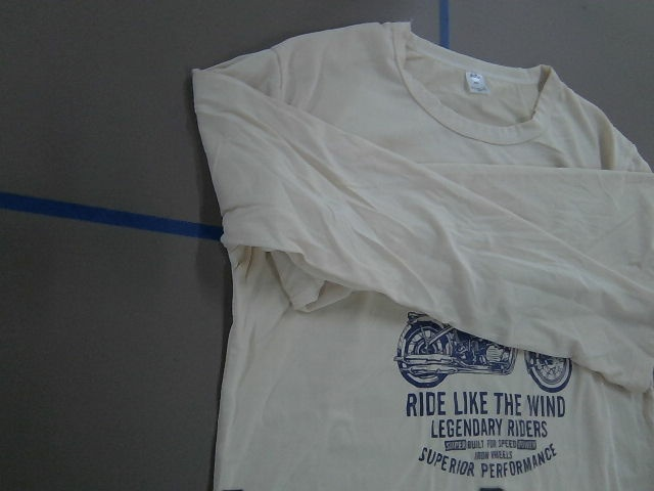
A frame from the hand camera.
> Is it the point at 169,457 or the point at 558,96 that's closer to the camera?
The point at 169,457 is nearer the lens.
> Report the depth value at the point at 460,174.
It's roughly 40.9 cm from the lens.
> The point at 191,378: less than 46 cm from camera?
yes
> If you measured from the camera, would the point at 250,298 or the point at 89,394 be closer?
Looks like the point at 89,394.
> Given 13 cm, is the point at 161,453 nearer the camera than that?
no
